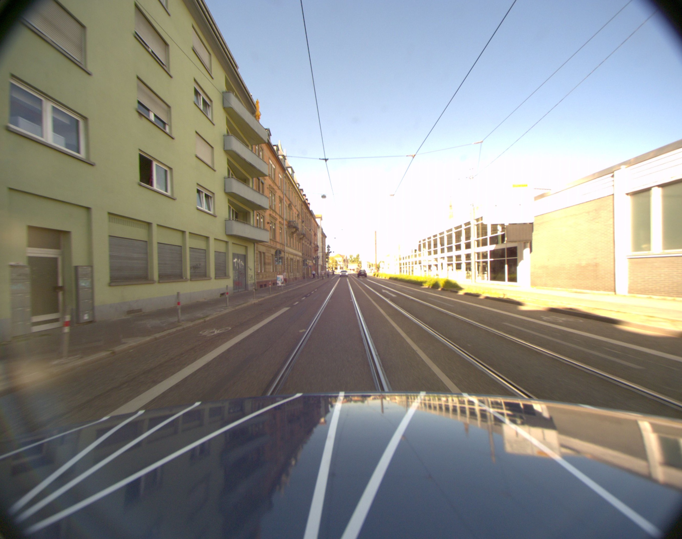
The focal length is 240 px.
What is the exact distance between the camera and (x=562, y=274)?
13.7m

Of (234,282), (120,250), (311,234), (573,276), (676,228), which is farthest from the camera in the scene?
(311,234)

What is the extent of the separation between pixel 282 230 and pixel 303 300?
18515 millimetres

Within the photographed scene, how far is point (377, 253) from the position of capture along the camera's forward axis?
6841cm

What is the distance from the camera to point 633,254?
1031 centimetres

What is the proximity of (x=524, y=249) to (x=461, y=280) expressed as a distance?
30.1ft

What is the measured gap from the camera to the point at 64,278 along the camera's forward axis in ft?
22.3

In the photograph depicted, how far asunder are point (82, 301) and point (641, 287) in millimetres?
20350

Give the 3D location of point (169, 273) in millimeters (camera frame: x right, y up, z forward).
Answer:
(-7779, -80, 10801)

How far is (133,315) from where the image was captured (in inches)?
340

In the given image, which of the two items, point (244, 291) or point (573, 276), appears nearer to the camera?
point (573, 276)

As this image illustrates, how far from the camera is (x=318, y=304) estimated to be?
11.8m

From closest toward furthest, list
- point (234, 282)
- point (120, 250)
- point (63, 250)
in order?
1. point (63, 250)
2. point (120, 250)
3. point (234, 282)

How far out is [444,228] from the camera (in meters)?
29.3

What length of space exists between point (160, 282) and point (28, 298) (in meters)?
4.33

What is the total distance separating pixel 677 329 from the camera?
19.5 ft

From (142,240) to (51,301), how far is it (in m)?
3.42

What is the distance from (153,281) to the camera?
9.61 meters

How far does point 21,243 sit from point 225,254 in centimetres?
996

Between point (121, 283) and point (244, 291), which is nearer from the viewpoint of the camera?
point (121, 283)

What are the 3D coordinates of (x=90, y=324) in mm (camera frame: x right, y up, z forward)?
(-7611, -1583, 7229)

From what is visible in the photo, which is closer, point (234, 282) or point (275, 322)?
point (275, 322)

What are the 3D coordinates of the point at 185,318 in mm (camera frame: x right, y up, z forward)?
(-5759, -1690, 8818)
